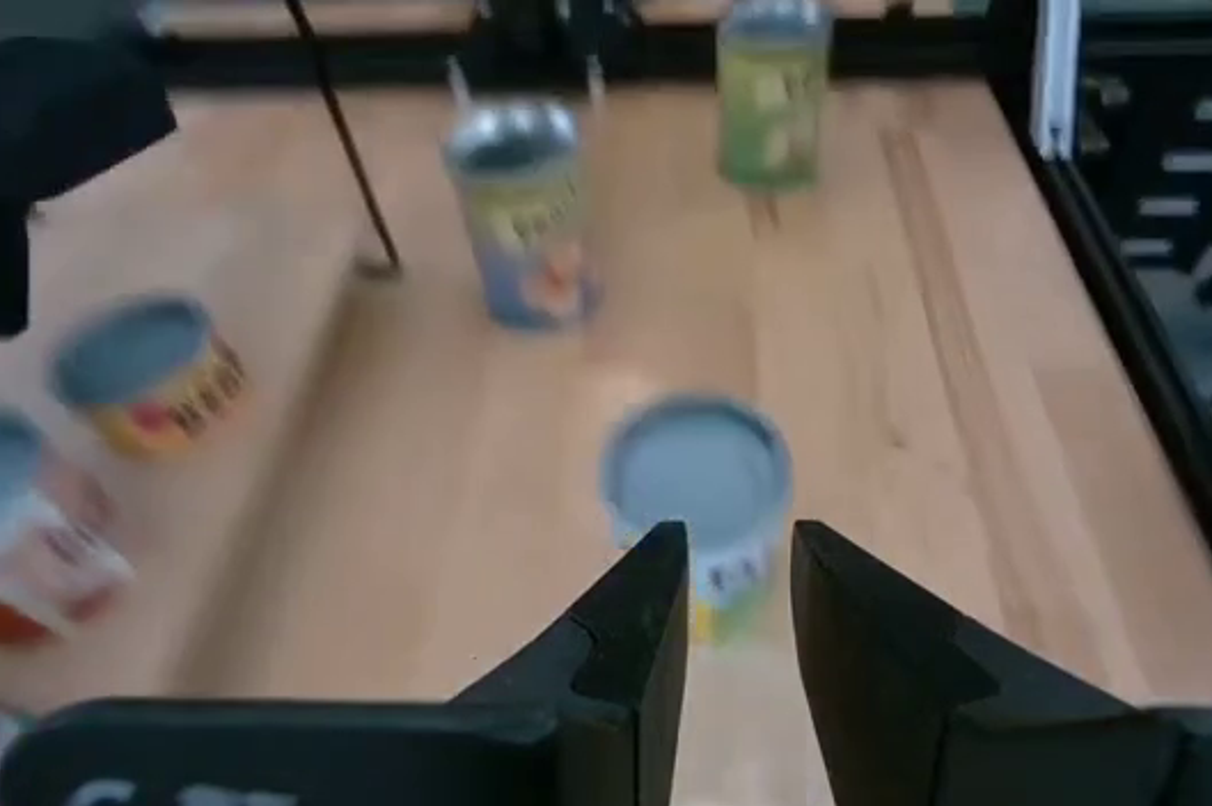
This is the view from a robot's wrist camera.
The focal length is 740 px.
Q: Which object has less sideways clearance from the picture's left border, the tomato can at column 26, row 569 or the mixed fruit can at column 514, row 163?
A: the tomato can
Q: To crop the tomato can at column 26, row 569 out of this picture while leaving the mixed fruit can at column 514, row 163 in, which edge, right or left, should the crop come from?
A: left
Q: If the photo were flipped upside down, which of the tomato can at column 26, row 569 or the mixed fruit can at column 514, row 163 would end up nearer the bottom edge?
A: the mixed fruit can
